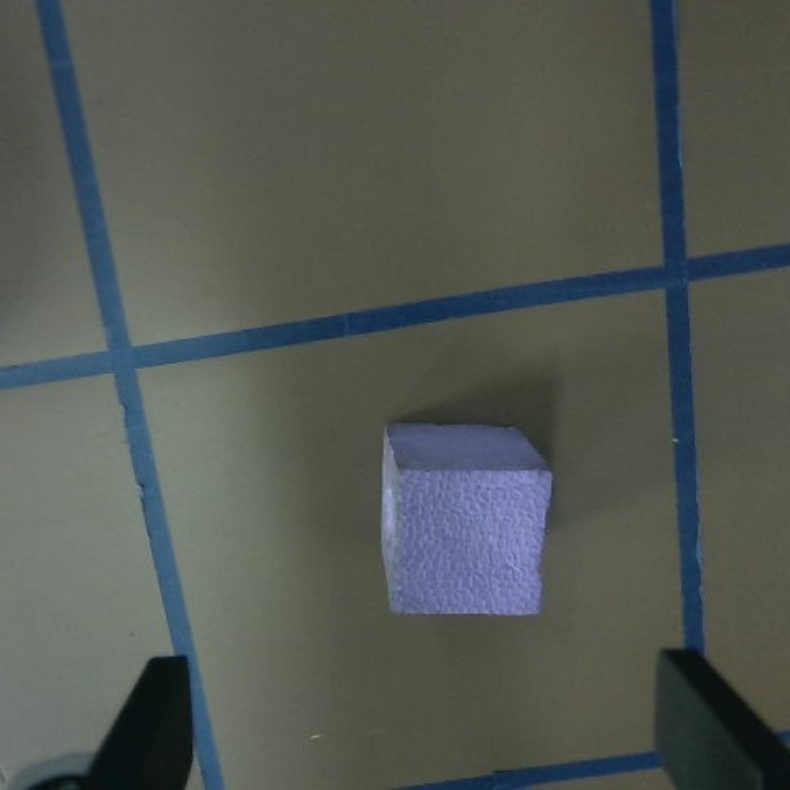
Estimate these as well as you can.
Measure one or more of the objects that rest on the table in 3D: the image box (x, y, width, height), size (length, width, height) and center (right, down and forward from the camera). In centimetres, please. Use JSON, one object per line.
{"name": "purple foam cube", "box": [382, 423, 169, 193], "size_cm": [5.9, 5.9, 6.5], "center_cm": [2.4, 4.6, 31.4]}

